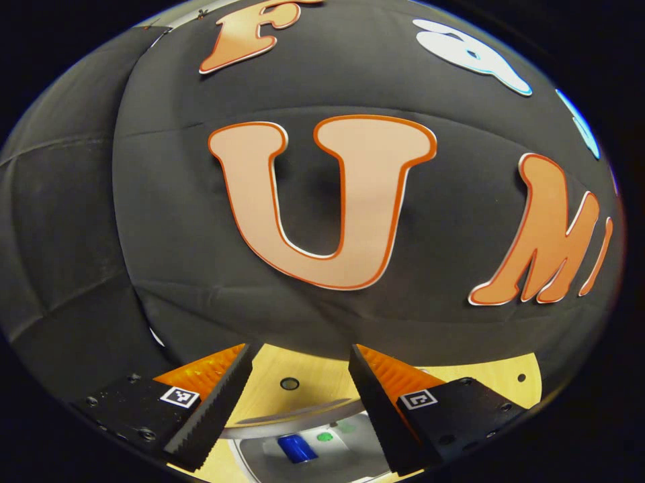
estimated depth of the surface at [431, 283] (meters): 0.344
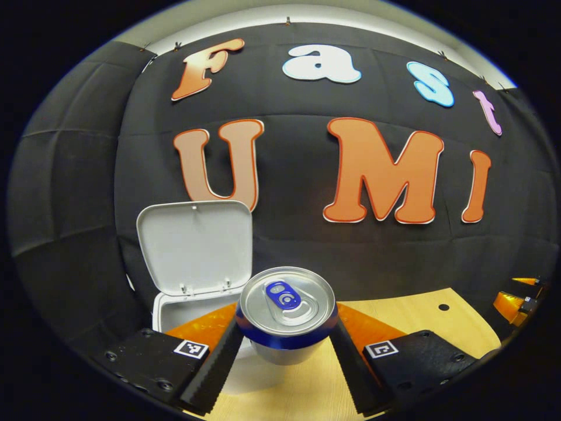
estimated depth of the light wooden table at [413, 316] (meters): 0.468
